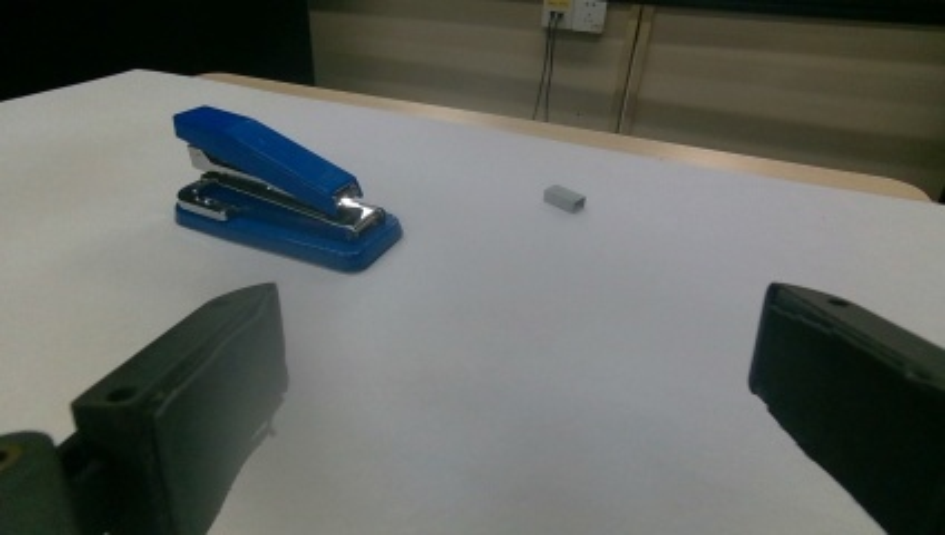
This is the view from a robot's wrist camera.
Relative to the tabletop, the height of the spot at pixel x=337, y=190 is 3.4cm.
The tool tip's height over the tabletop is 7.7cm.
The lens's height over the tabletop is 14.7cm.
